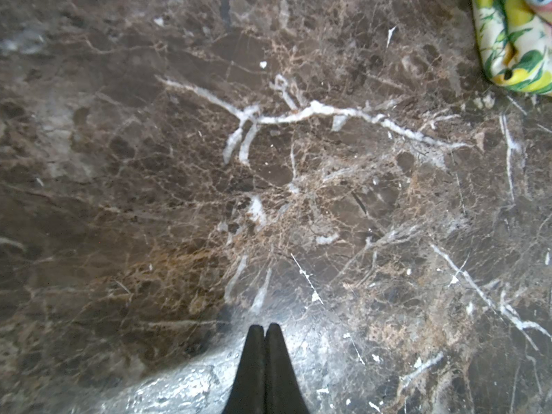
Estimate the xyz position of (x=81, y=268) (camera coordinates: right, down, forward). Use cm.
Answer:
(-8.4, 2.5, 9.6)

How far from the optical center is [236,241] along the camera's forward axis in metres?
0.121

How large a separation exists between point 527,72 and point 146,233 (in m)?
0.279

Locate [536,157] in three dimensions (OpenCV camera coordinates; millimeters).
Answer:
(240, -43, 228)

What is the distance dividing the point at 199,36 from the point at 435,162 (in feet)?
0.580

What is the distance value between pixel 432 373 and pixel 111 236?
0.218 metres

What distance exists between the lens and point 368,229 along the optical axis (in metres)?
0.154

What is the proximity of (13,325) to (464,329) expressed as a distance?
0.268 metres

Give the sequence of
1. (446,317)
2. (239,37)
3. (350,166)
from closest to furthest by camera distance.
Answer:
1. (239,37)
2. (350,166)
3. (446,317)

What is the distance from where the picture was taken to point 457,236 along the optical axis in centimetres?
18.5

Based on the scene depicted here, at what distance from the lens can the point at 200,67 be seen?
118 mm

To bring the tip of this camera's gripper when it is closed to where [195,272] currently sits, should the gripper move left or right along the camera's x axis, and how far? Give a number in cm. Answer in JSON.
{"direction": "left", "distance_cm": 3.4}

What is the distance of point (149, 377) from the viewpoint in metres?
0.103

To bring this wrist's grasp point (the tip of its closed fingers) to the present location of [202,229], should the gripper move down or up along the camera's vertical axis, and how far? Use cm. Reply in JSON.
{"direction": "up", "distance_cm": 4.0}

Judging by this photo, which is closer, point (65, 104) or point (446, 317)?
point (65, 104)

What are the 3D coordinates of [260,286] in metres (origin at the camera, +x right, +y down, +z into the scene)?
(-0.009, 0.040, 0.125)

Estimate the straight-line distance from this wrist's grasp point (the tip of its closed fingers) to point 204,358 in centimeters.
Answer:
4.0

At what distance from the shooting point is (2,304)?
0.085 meters

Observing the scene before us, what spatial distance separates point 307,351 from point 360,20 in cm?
19.9

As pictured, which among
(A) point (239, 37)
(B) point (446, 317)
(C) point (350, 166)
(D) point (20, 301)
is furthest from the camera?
(B) point (446, 317)

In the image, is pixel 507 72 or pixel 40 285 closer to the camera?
pixel 40 285

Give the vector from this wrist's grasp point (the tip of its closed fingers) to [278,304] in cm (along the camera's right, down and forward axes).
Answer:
(0.7, -0.1, 3.5)

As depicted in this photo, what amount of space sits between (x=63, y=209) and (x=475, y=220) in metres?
0.268

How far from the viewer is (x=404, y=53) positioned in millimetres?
173

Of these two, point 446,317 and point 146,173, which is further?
point 446,317

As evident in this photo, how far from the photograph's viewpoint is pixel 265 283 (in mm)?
126

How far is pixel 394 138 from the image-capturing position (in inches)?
6.50
